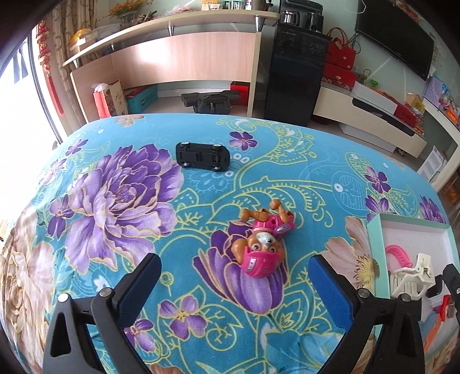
To grasp the black toy car, the gripper must open about three centimetres.
